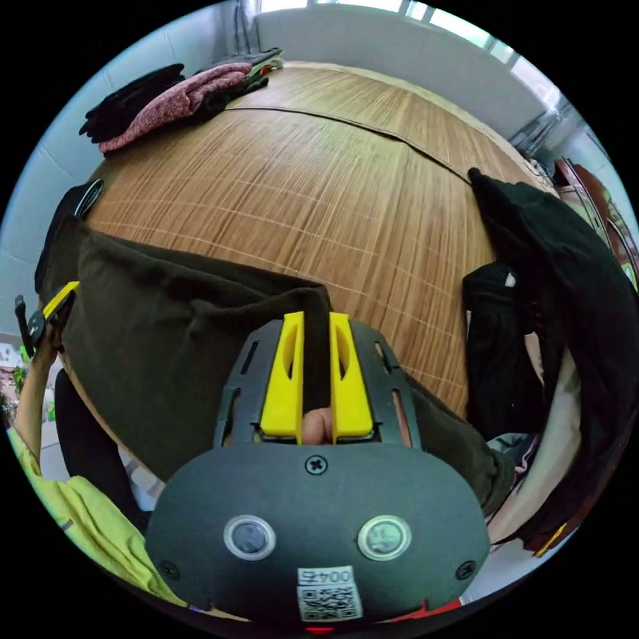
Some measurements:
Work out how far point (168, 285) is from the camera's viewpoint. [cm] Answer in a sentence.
Relative to the camera, point (168, 285) sits at a depth of 17.4 centimeters.
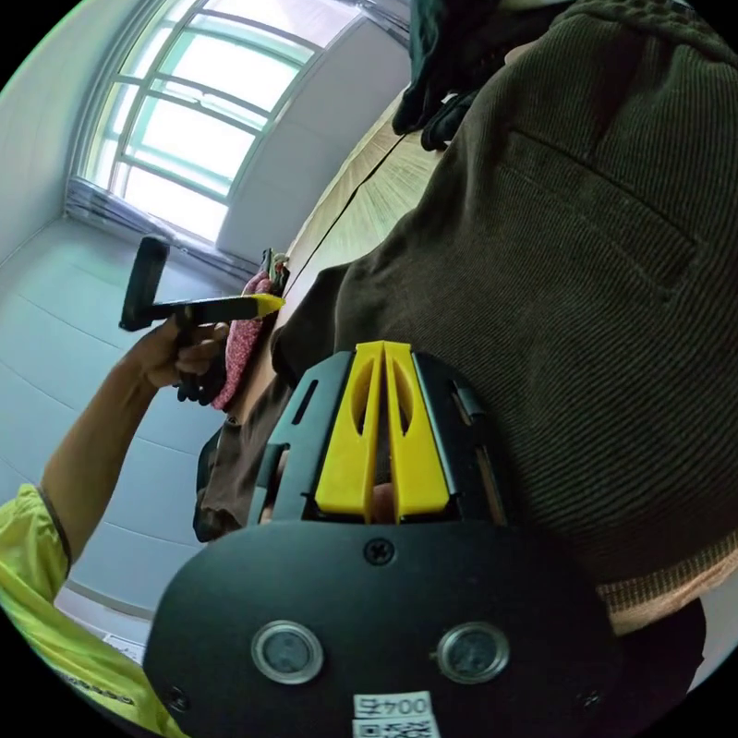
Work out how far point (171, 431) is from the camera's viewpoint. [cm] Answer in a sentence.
Relative to the camera, point (171, 431) sits at a depth of 130.0 centimeters.
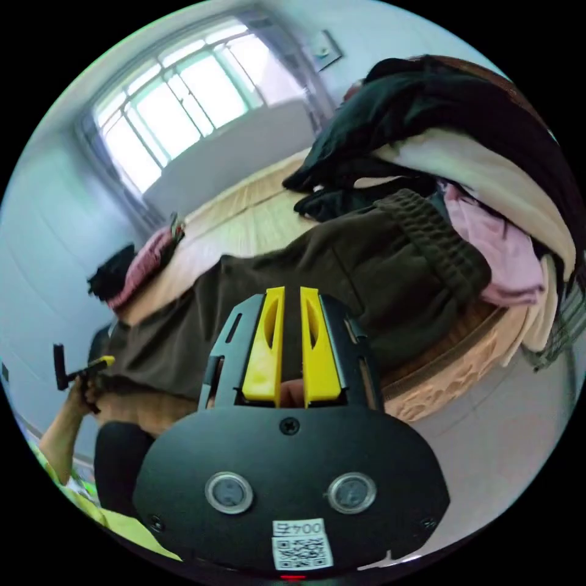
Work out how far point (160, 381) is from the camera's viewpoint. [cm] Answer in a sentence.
Relative to the camera, point (160, 381) sits at a depth of 24.9 centimeters.
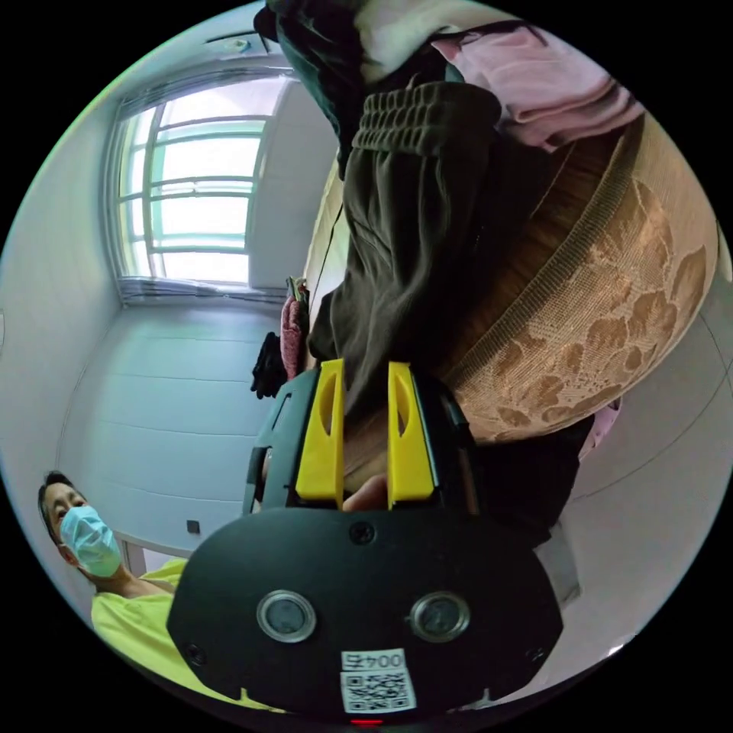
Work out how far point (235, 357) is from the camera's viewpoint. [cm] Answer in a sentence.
Relative to the camera, point (235, 357) sits at a depth of 198.0 centimeters.
